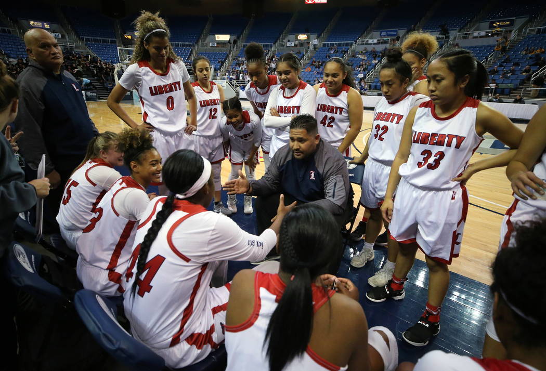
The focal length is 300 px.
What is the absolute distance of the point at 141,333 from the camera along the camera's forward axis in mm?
1435

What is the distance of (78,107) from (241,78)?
20459mm

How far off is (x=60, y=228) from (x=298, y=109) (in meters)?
2.40

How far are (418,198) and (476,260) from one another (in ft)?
6.21

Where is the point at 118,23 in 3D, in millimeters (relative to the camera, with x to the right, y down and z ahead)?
(-14605, -15341, 27922)

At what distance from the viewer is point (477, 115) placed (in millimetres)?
1736

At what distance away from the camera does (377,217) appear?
2.88 metres

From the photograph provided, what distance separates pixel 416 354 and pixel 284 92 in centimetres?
267

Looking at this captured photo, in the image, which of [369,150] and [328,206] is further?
[369,150]

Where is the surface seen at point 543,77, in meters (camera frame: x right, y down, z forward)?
(11.08, -4.43, 12.13)

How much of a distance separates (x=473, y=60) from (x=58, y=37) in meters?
31.3

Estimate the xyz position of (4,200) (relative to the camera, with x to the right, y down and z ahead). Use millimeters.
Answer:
(-1238, 71, 1363)

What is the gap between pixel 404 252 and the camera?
2234 millimetres

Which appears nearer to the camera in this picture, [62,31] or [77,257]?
[77,257]

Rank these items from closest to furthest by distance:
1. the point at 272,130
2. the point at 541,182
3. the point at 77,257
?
the point at 541,182 → the point at 77,257 → the point at 272,130

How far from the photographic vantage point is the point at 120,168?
5441mm

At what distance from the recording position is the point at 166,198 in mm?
1642

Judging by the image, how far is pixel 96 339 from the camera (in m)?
1.08

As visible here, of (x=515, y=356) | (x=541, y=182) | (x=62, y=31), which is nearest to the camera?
(x=515, y=356)

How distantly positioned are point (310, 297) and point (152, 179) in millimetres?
1780

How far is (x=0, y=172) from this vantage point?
4.63 ft

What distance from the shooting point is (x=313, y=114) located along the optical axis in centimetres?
303

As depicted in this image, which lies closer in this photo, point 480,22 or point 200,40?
point 480,22
